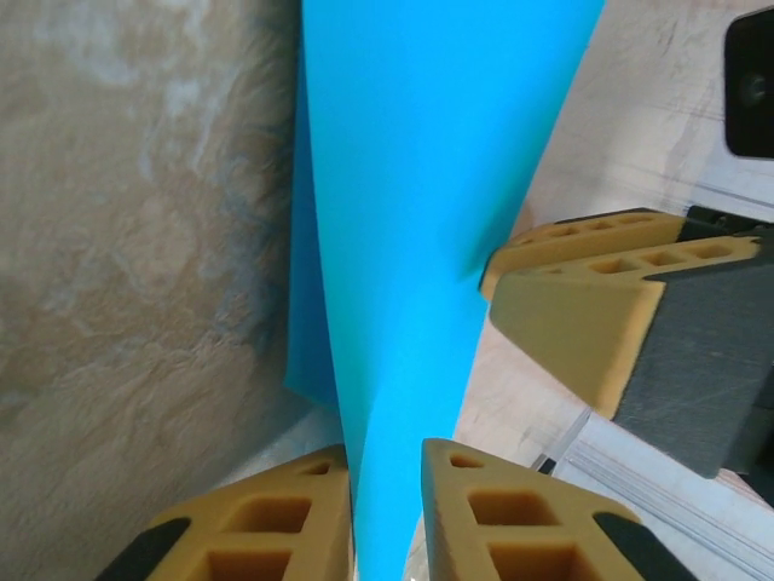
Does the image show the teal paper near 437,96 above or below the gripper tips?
Above.

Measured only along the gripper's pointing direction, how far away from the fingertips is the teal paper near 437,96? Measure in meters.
0.024 m.

